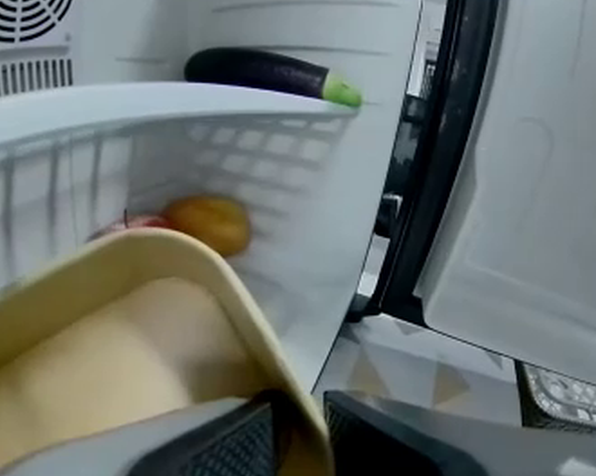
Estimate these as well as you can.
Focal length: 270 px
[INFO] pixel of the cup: Not visible
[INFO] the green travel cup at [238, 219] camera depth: No green travel cup in this image
[INFO] eggplant pixel: [266, 76]
[INFO] orange fruit pixel: [210, 224]
